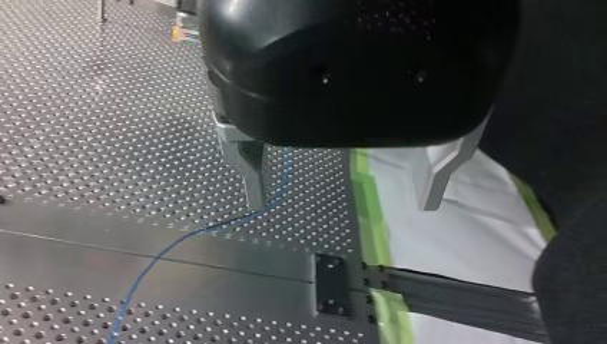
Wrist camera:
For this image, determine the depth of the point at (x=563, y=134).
34.1 inches
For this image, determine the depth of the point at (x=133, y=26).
37.2 inches
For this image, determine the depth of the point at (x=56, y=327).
18.0 inches
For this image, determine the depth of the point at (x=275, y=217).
27.1 inches
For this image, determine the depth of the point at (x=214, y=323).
20.2 inches
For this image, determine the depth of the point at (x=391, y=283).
25.8 inches
